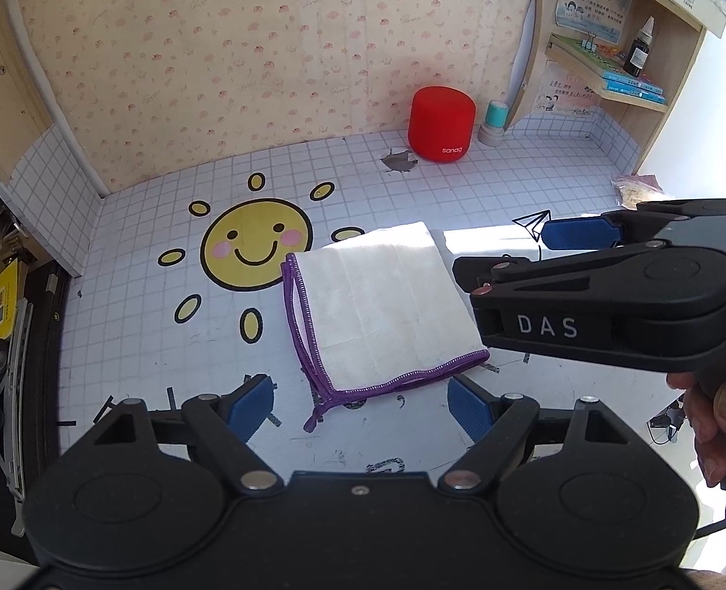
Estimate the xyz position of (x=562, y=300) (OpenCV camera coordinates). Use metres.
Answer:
(0.054, 0.001, 0.081)

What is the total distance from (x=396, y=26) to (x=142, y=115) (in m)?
0.307

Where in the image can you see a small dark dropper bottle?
(637, 50)

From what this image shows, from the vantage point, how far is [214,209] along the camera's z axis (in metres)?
0.356

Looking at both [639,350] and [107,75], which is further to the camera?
[107,75]

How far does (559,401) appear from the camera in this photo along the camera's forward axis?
0.254m

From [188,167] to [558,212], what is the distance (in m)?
0.477

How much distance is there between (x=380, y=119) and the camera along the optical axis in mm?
413

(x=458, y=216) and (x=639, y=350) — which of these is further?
(x=458, y=216)

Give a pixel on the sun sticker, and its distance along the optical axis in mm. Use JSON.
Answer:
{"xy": [257, 245], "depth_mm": 331}

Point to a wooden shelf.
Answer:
(645,104)

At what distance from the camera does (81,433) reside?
8.85 inches

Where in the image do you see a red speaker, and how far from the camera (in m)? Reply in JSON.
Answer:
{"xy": [441, 122], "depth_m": 0.346}

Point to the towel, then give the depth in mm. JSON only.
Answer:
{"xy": [381, 314], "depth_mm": 281}

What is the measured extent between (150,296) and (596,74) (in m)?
0.534

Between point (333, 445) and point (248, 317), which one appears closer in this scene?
point (333, 445)

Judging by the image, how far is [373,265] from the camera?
0.299 m

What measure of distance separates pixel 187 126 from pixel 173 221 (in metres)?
0.120

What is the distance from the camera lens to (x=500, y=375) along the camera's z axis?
0.878ft

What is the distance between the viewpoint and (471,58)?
34.3cm

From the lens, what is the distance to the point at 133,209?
36.0 centimetres

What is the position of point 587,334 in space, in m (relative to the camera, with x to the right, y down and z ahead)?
(0.060, 0.011, 0.078)
